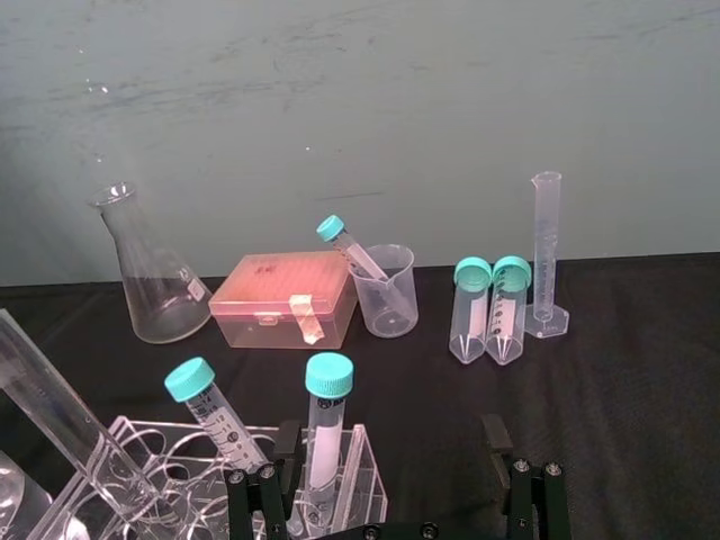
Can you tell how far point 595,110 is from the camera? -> Around 58.9 cm.
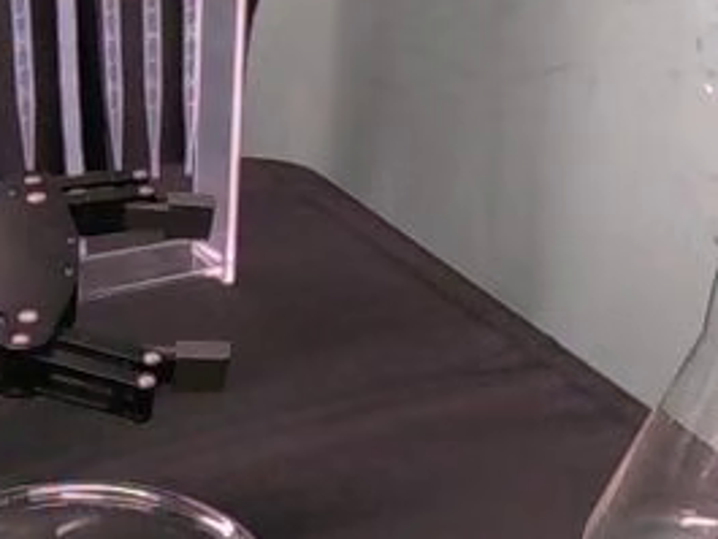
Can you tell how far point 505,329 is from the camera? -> Around 62.3 cm.
